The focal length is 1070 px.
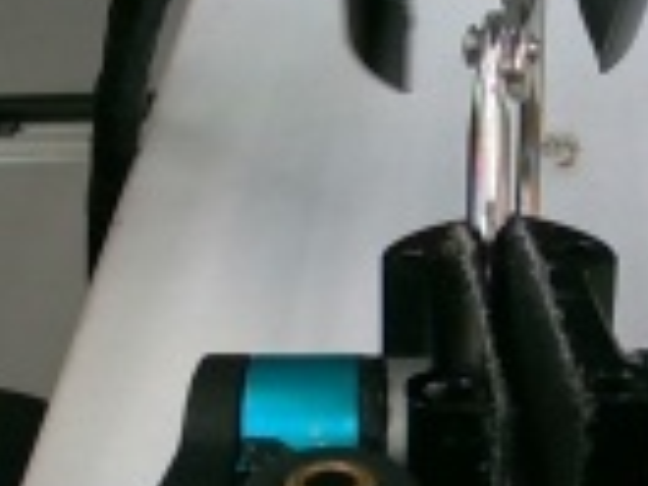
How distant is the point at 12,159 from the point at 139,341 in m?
1.635

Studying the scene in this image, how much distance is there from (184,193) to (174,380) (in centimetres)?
10.1

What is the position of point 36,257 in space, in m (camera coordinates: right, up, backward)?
(-0.448, -0.024, -1.696)

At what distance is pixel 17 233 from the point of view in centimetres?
174.9

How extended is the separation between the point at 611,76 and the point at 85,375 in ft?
0.807

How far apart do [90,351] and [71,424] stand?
0.107ft

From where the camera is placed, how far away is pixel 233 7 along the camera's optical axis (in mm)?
544

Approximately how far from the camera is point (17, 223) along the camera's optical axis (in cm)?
177.2

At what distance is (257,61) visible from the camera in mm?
497

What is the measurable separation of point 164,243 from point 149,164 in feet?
0.177

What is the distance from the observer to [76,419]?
34.2cm

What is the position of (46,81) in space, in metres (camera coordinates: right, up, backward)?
(-0.524, 0.306, -2.063)

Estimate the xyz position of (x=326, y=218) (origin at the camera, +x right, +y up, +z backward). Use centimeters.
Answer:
(0.1, 0.9, -40.1)

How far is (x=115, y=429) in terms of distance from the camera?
337 millimetres

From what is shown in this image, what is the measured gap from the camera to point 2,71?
2121 mm

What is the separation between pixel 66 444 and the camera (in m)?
0.336

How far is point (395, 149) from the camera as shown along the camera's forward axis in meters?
0.430
